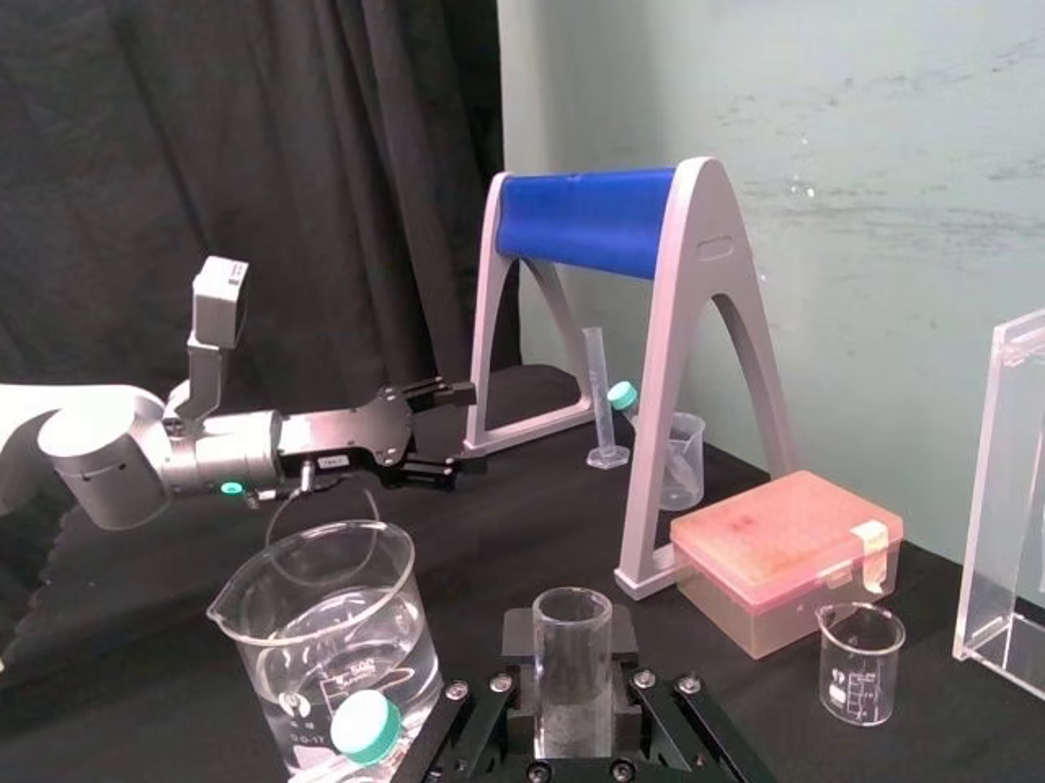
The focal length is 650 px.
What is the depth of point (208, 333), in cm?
38.3
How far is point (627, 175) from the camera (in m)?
0.433
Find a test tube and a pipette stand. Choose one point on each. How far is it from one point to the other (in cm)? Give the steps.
Test tube: pixel (567, 734), depth ~ 14.5 cm
Pipette stand: pixel (665, 227), depth ~ 38.2 cm
Offset in the image plane ~ 19.3 cm
Depth offset = 38.2 - 14.5 = 23.7 cm
Distance = sqrt(offset in the image plane**2 + depth offset**2) = sqrt(19.3**2 + 23.7**2) = 30.6 cm
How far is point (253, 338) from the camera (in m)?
1.257
